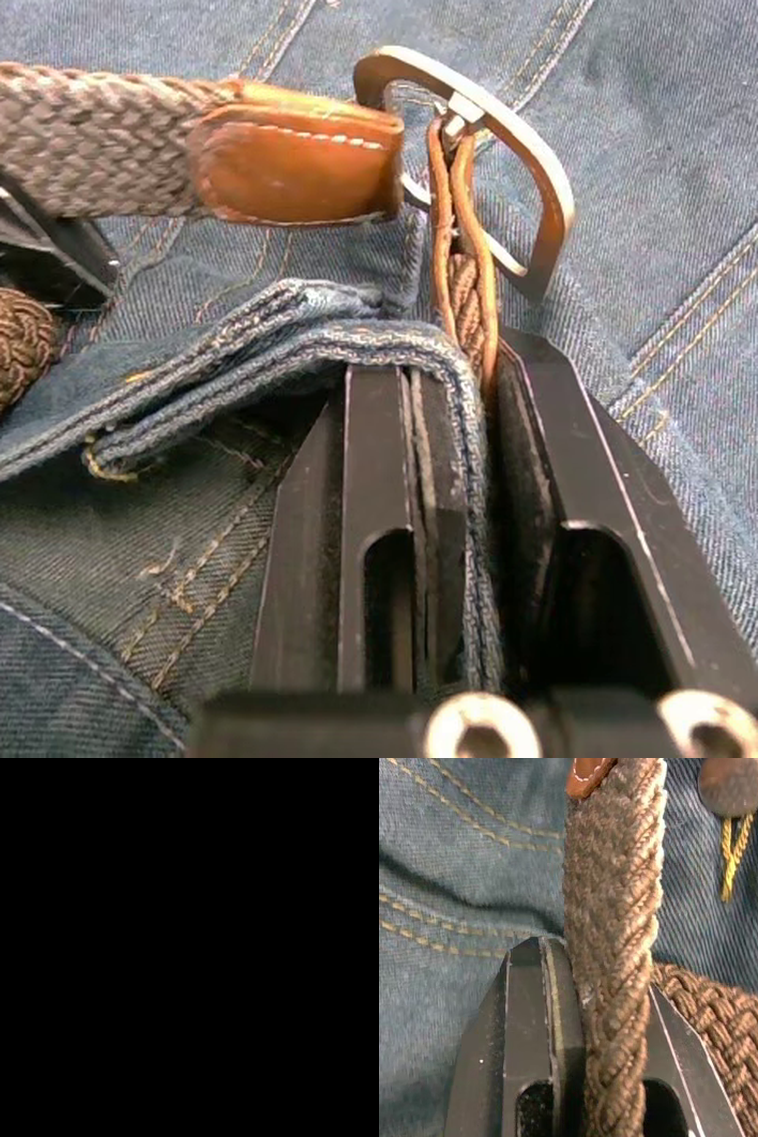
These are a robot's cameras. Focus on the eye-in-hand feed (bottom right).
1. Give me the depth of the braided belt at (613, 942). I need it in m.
0.062
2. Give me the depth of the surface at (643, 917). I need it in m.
0.061
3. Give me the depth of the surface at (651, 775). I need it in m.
0.064
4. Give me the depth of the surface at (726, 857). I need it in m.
0.097
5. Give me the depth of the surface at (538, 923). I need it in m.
0.118
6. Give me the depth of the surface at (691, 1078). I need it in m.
0.061
